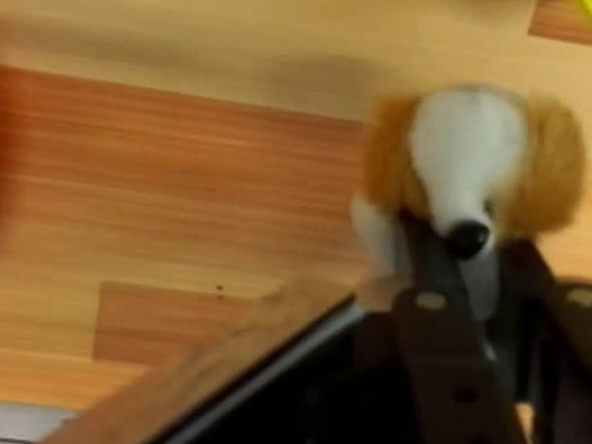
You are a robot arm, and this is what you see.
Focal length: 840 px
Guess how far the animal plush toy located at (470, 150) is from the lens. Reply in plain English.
It's roughly 15.9 centimetres from the lens.
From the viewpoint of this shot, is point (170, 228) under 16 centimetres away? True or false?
False
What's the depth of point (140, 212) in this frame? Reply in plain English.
Maybe 23.3 centimetres.
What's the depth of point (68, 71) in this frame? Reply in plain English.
Depth: 21.2 centimetres.
